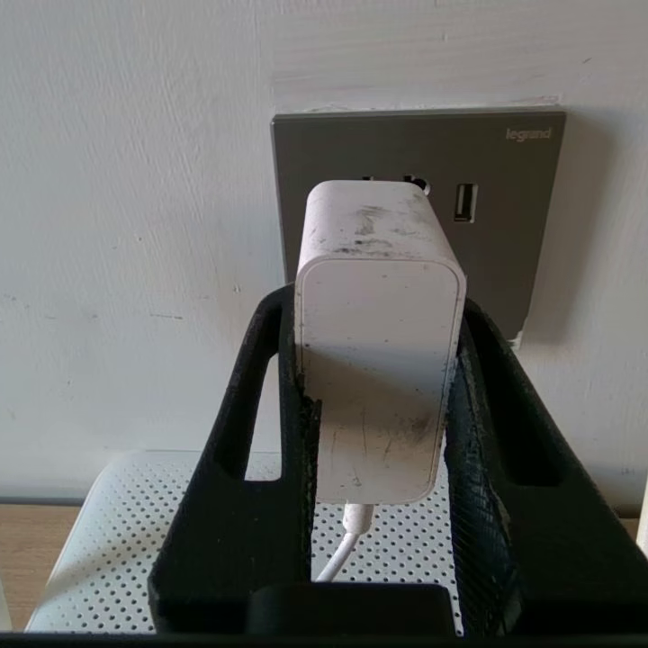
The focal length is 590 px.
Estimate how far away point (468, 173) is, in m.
0.18
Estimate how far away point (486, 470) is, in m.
0.08
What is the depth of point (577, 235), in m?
0.20
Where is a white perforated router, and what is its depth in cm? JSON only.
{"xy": [121, 541], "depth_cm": 24.0}
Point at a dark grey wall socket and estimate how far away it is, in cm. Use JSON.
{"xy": [517, 234], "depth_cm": 19.5}
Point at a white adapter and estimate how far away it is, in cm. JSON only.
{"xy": [377, 359], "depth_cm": 10.9}
